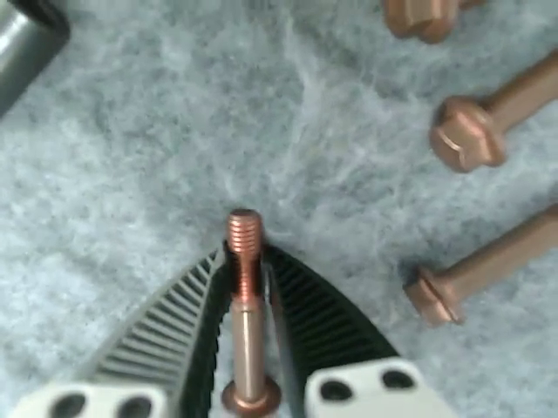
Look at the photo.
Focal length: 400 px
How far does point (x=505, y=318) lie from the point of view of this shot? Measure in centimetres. I'd say 12.5 centimetres.
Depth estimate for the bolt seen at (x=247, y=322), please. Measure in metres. 0.119 metres.
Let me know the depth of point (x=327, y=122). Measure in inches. It's roughly 3.9 inches from the lens.
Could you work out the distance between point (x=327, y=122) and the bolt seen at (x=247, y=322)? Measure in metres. Roughly 0.063 metres.
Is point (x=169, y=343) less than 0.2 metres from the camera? yep
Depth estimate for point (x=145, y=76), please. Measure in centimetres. 9.5 centimetres.
